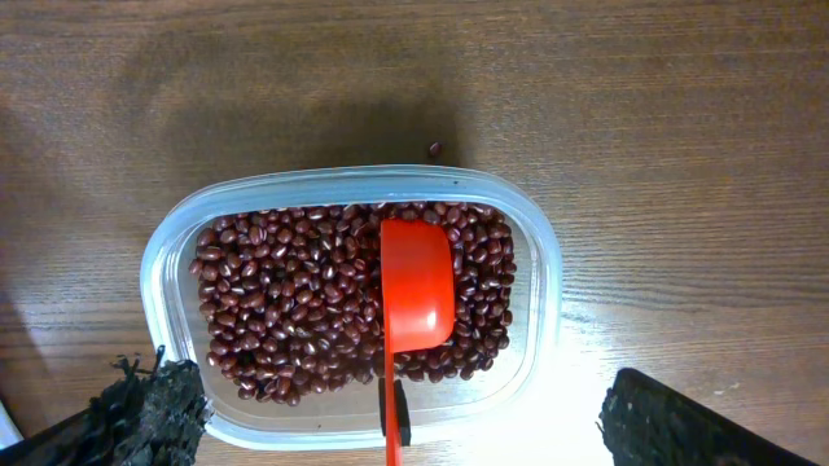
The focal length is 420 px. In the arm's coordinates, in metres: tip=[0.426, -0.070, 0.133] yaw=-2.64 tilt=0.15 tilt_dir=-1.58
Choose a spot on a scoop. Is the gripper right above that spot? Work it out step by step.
Scoop: pixel (416, 256)
Where the gripper would land: (396, 261)
Error right in the picture ≈ 0.008 m
Error up in the picture ≈ 0.001 m
Picture right, in the arm's axes = (cos(yaw), sin(yaw)) = (cos(-2.64), sin(-2.64)) = (-0.877, -0.481)
Picture up, in the arm's axes = (-sin(yaw), cos(yaw)) = (0.481, -0.877)
Move = error right × picture right + error up × picture up = 0.008 × (-0.877, -0.481) + 0.001 × (0.481, -0.877) = (-0.007, -0.005) m
New position = tip + move = (0.426, -0.070) + (-0.007, -0.005) = (0.419, -0.075) m
Distance to move = √((-0.007)² + (-0.005)²) = 0.009 m
Lined up (within 0.02 m)? 0.009 < 0.02, so yes
